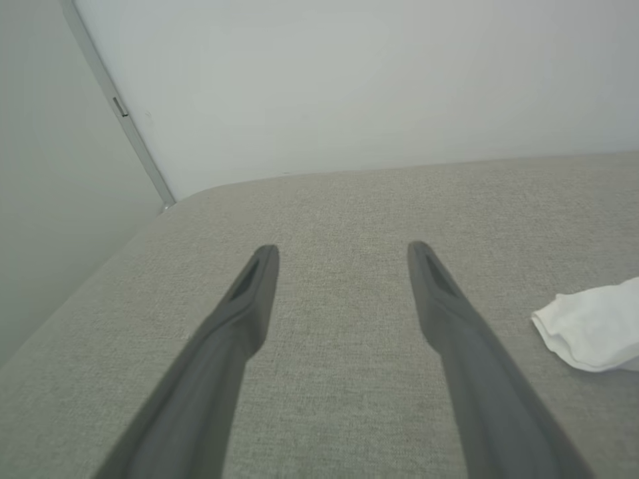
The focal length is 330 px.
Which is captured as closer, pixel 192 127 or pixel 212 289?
pixel 212 289

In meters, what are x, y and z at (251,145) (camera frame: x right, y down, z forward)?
(-0.130, -0.183, 0.645)

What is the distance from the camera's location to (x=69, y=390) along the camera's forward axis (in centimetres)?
24.0

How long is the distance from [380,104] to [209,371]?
55.1 centimetres

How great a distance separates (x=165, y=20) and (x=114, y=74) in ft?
0.51

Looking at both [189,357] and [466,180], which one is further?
[466,180]

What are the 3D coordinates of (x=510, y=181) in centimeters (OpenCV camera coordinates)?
(20.3, -6.2, 32.4)

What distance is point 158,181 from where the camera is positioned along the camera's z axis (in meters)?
0.73

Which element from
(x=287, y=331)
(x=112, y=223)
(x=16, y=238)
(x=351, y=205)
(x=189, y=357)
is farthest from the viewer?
(x=112, y=223)

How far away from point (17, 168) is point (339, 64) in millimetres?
494

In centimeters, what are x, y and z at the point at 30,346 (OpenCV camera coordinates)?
(-24.7, 9.2, 29.9)

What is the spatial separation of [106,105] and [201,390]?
71.6 cm

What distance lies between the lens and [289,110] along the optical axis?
1.924 feet

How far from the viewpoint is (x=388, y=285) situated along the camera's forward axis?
0.24 metres

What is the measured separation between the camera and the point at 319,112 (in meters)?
0.57

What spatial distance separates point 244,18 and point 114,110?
0.31 m

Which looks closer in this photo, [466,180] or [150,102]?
[466,180]

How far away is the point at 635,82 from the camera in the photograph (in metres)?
0.42

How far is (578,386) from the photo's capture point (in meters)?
0.15

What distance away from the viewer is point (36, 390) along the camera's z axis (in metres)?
0.25

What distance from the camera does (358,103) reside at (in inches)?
21.56

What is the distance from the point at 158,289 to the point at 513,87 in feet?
1.82

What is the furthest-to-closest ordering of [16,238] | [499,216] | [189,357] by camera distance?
[16,238] → [499,216] → [189,357]
